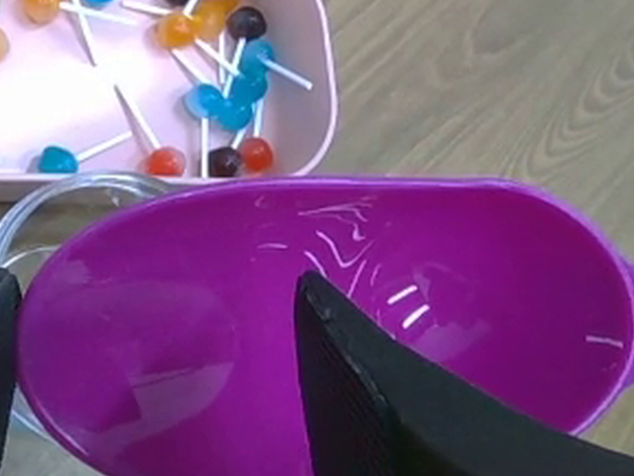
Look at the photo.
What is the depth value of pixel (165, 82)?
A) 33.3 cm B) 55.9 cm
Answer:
A
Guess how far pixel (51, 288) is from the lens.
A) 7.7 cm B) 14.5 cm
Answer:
B
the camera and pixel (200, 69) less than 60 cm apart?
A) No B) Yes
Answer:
B
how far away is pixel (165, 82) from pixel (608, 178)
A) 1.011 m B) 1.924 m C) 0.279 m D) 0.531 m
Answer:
C
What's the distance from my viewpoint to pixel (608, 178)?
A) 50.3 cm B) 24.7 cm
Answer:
A
